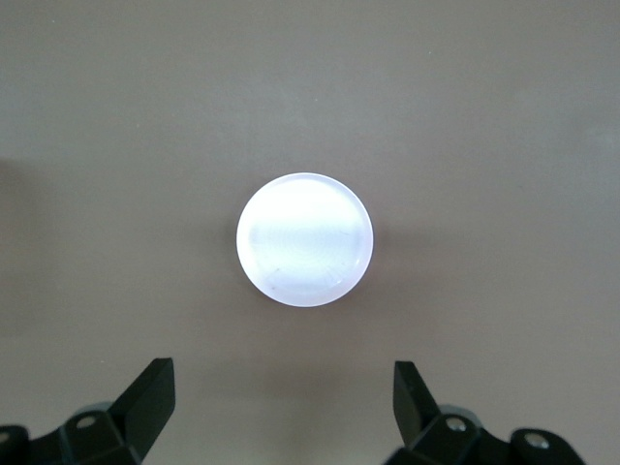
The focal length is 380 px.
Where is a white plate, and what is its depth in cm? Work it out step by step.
Position in the image: (304, 232)
Edge pixels: (236, 240), (372, 240)
Span in the image = 372 - 236 = 136 px
Real span: about 18.5 cm
Distance from the camera = focal length * real span / span in the image = 380 * 18.5 / 136 = 51.7 cm
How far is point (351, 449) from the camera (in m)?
0.578
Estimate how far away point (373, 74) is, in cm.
49.0
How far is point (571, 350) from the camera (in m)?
0.554
